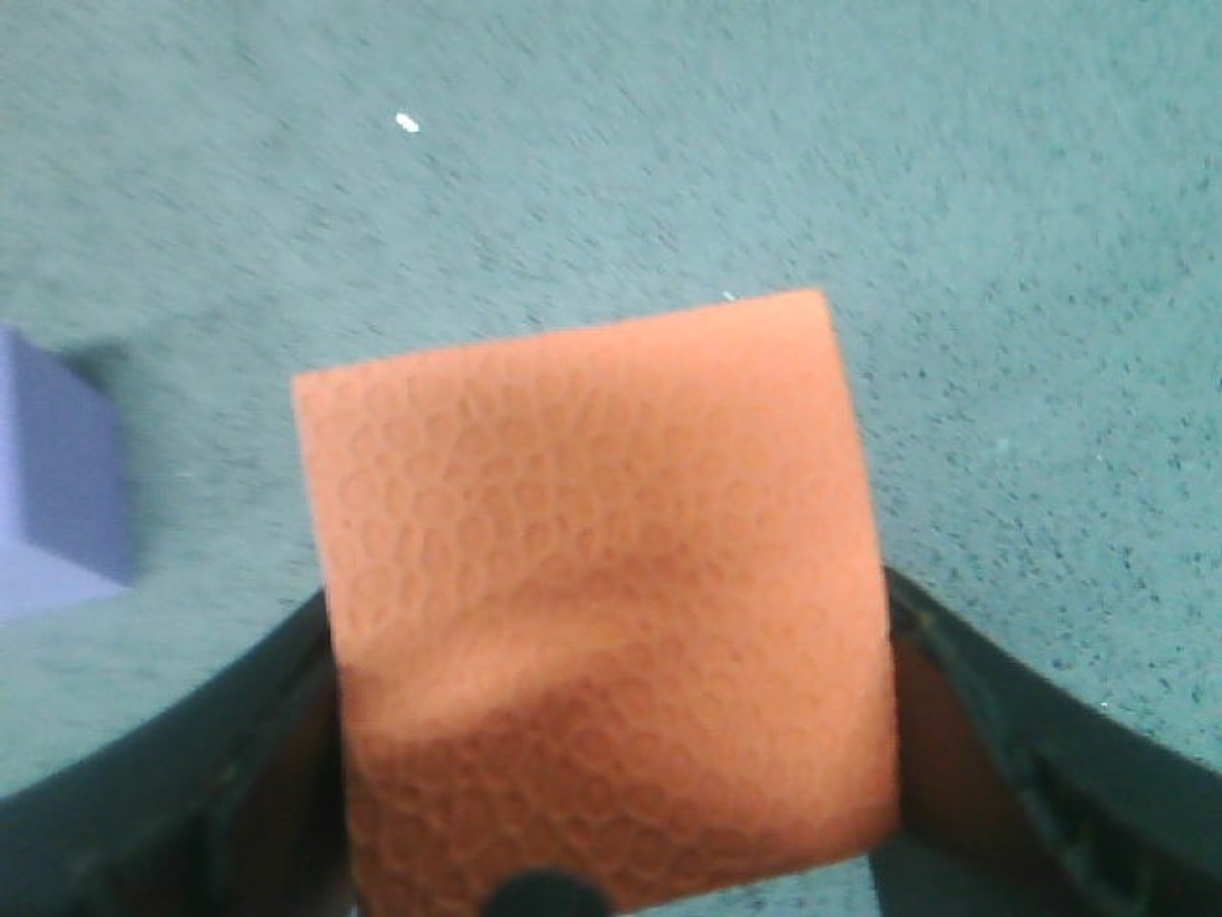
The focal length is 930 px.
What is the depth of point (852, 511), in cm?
9.9
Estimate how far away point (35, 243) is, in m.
0.307
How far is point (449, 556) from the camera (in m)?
0.093
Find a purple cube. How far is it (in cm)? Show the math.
Position in the image: (65, 539)
Opposite edges: (65, 367), (65, 602)
Size in the image = 602 - 367 = 235 px
True size ~ 6.4 cm
Distance = focal length * true size / size in the image = 930 * 6.4 / 235 = 25.3 cm
